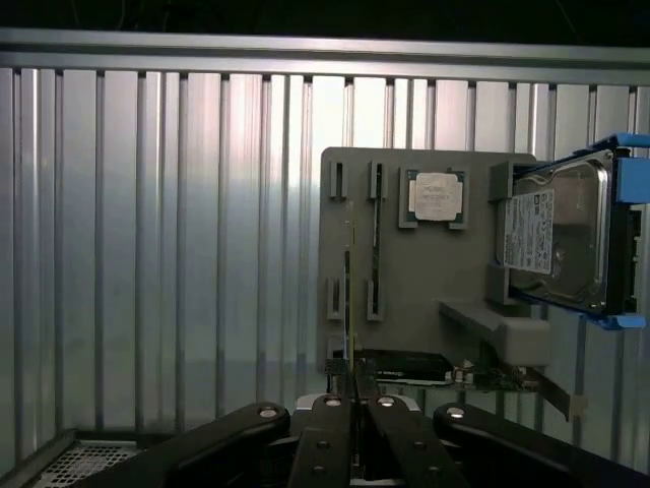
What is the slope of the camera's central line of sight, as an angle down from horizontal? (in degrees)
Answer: 89
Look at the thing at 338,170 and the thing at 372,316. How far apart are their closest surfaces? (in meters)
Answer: 0.076
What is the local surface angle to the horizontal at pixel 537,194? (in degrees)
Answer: 89
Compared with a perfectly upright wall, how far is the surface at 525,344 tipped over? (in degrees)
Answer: 88
